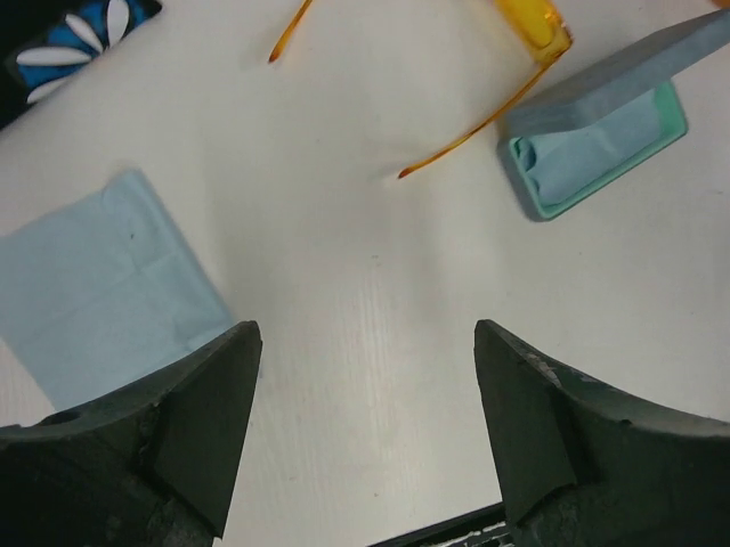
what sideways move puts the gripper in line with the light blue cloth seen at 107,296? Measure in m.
left: 0.143 metres
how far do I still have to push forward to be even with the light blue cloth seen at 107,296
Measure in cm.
6.6 centimetres
